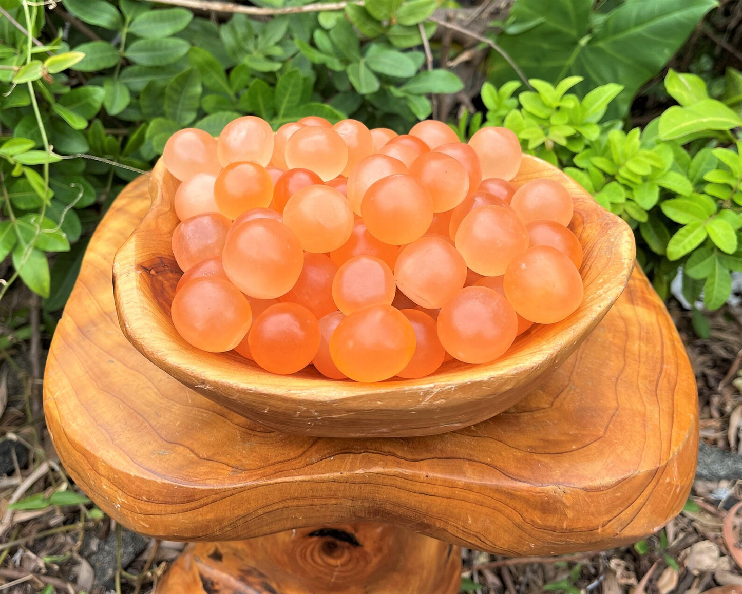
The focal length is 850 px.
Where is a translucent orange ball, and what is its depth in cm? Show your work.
Location: (373, 343)
Edge pixels: (333, 359), (413, 328)
Size in pixels = sqrt((413 - 333)**2 + (359 - 328)**2) = 86 px
Real size ~ 4.3 cm
Depth = focal length * real size / size in pixels = 850 * 4.3 / 86 = 42.5 cm
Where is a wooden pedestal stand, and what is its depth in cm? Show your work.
Location: (333, 485)
Edge pixels: (57, 449), (693, 472)
Size in pixels = sqrt((693 - 57)**2 + (472 - 449)**2) = 636 px
Real size ~ 37.0 cm
Depth = focal length * real size / size in pixels = 850 * 37.0 / 636 = 49.4 cm
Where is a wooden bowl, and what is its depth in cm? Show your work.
Location: (347, 397)
Edge pixels: (132, 341), (588, 333)
Size in pixels = sqrt((588 - 132)**2 + (341 - 333)**2) = 456 px
Real size ~ 23.2 cm
Depth = focal length * real size / size in pixels = 850 * 23.2 / 456 = 43.2 cm
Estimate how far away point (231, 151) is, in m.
0.534
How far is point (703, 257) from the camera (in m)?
0.679
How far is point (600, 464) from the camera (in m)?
0.477
